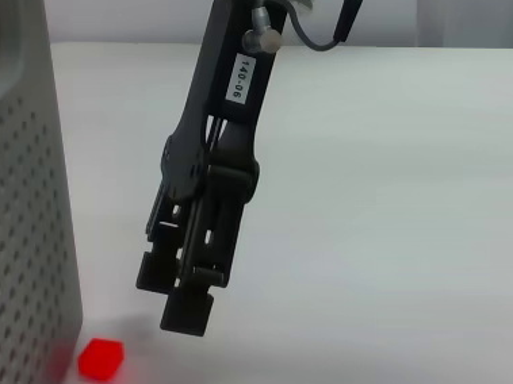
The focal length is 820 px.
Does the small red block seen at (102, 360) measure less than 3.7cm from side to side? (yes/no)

Yes.

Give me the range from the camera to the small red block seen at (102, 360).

38cm.

